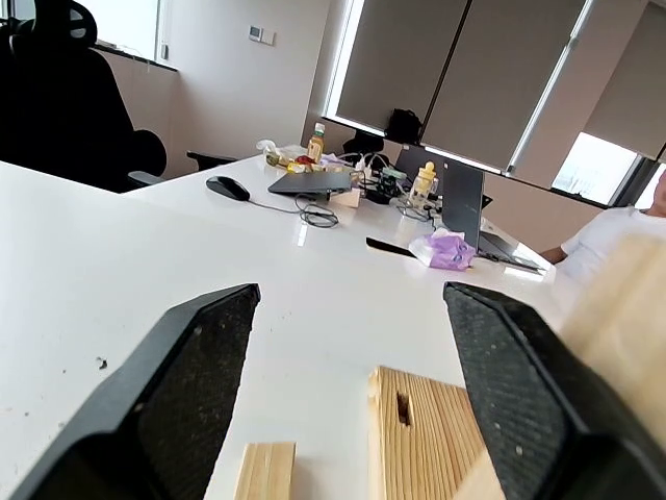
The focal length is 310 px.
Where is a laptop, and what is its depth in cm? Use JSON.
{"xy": [287, 186], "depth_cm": 89.7}
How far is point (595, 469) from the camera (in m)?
0.046
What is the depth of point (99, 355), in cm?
25.8
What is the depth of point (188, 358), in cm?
6.2
